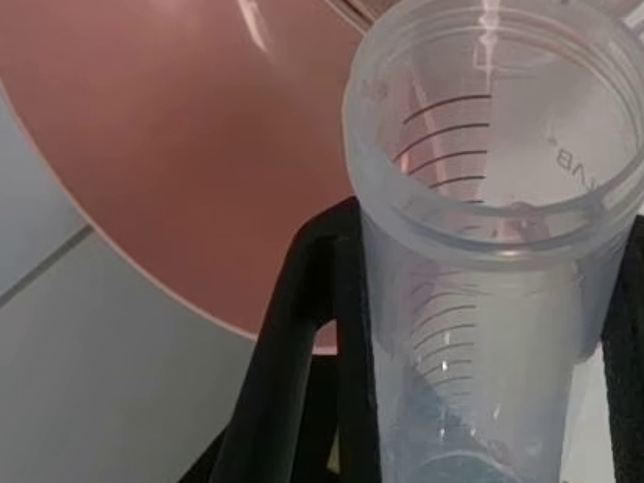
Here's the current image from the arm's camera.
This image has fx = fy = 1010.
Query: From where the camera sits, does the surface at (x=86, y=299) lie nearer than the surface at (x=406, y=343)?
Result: no
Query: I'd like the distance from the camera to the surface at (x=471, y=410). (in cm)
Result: 12.2 centimeters
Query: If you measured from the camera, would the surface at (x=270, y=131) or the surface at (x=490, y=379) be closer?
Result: the surface at (x=490, y=379)
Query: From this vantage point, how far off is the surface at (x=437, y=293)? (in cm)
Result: 10.8 centimeters
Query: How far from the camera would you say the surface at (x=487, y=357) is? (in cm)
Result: 11.4 centimeters
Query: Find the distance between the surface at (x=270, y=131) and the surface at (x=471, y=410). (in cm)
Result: 21.6 centimeters
